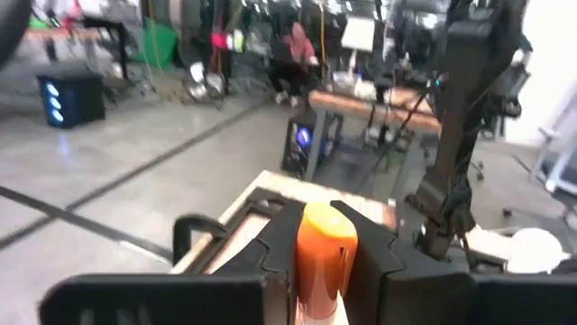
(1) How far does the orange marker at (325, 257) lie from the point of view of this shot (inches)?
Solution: Depth: 2.8 in.
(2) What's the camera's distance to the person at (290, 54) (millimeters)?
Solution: Approximately 4178 mm.
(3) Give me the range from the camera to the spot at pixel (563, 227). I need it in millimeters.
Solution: Around 2184 mm.
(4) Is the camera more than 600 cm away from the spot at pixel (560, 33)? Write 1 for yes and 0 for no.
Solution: 0
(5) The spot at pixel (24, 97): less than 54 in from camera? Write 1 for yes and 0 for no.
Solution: 0
